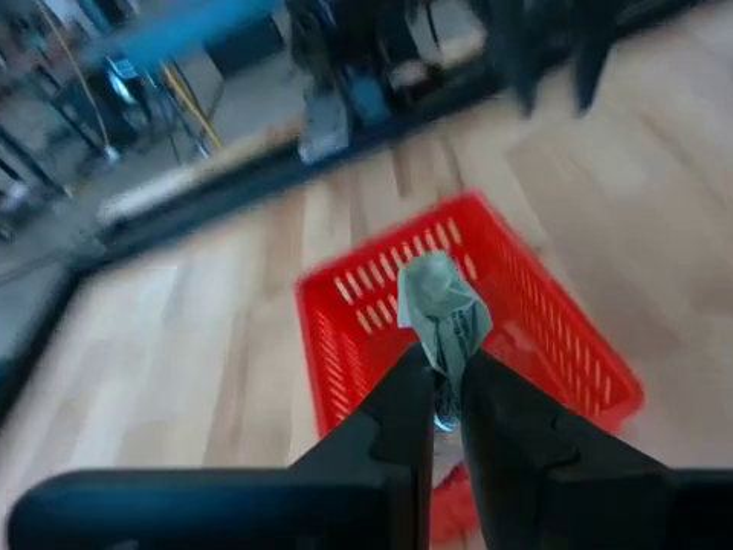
Need depth of pixel (51, 234) from the camera. Report lengths in millimeters. Digits only.
3453
the depth at pixel (182, 185)? Report lengths in millimeters. Digits only.
570
Find the real distance, not the image one, between pixel (182, 185) and pixel (523, 211). Report lengths in millimeters. Digits only.
402
Distance of pixel (26, 145) from the lens? Report lengths in millimeters. Digits only.
3991
From this vantage point, how far off is pixel (523, 211)? Report lengths in millimeters. Digits only.
318
Relative to the camera, is pixel (504, 330) nearer than pixel (516, 514)?
No.
What depth would a depth sensor at the camera report for pixel (35, 164)? Report lengths in millimeters. Digits only.
4009
